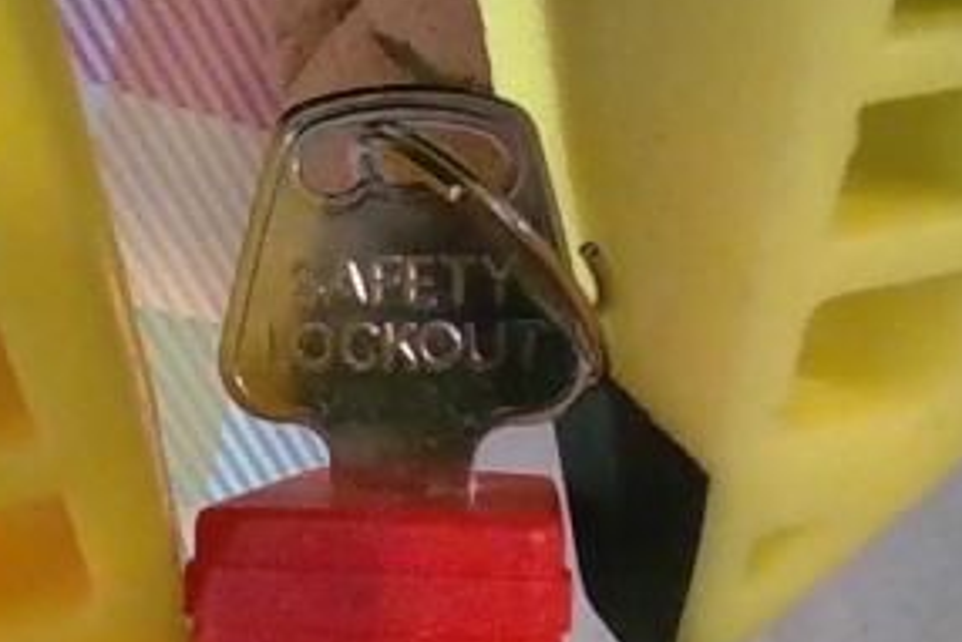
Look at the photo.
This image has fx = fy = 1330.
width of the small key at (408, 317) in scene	1.9 cm.
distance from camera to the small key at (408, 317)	7.2 cm.
